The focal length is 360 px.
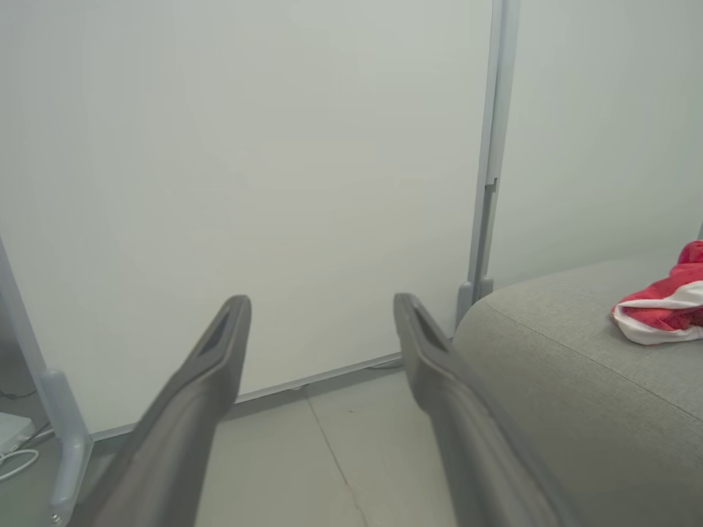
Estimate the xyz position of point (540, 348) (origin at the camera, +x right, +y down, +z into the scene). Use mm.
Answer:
(263, 119, 524)

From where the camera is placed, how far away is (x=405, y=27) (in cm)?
67.1

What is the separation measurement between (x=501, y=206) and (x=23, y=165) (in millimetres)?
980

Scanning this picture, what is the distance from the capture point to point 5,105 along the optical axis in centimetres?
44.8

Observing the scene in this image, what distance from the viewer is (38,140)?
0.480 metres

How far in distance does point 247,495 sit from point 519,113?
99.8 centimetres

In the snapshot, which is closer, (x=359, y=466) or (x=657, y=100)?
(x=359, y=466)

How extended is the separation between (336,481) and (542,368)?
41.6 centimetres

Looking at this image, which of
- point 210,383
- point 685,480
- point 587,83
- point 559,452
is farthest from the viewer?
point 587,83

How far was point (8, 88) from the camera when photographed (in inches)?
17.46

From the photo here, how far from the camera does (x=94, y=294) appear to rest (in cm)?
58.6

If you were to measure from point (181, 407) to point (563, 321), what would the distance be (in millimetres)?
573

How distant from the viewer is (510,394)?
1.840 ft

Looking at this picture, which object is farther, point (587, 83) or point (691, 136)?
point (691, 136)

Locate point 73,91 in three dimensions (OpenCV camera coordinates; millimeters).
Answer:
(-402, -249, 480)

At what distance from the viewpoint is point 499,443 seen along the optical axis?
0.060m

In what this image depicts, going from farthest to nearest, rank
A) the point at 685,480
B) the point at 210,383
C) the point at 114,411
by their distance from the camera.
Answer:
the point at 114,411, the point at 685,480, the point at 210,383

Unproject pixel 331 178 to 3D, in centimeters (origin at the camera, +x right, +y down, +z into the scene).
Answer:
(-4.1, -16.7, 71.0)

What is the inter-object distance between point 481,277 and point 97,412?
3.057ft

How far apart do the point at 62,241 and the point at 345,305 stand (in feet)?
1.800

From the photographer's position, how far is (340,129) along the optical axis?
68.3 cm

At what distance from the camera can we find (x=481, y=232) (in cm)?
94.2

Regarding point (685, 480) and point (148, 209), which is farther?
point (148, 209)
